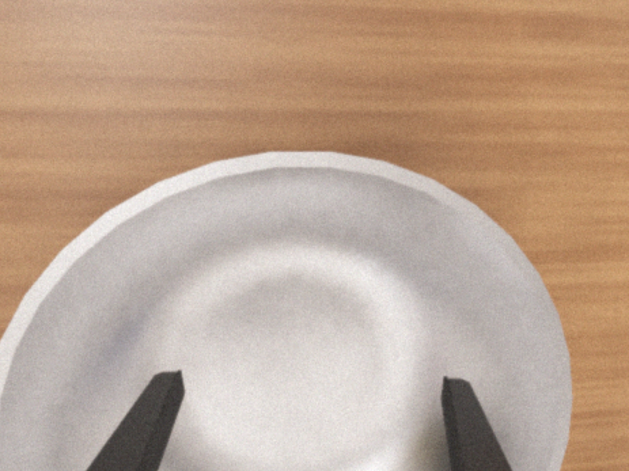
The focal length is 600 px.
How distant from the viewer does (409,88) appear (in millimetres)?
153

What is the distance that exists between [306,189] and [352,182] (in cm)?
1.2

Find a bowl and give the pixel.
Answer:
(280, 356)

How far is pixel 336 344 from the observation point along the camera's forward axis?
163mm

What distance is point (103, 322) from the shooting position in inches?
5.62

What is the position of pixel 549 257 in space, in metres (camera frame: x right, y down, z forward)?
(0.068, 0.006, 0.169)

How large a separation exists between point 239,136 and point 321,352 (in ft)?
0.203

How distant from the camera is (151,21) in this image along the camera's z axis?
0.465 feet

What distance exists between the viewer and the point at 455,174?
160mm

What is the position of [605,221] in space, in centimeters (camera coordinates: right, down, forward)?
(8.5, -0.4, 16.9)

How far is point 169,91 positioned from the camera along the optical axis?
146 millimetres

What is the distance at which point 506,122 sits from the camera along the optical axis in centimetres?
15.8

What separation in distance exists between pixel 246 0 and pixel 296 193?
49mm

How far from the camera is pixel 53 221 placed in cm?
15.1
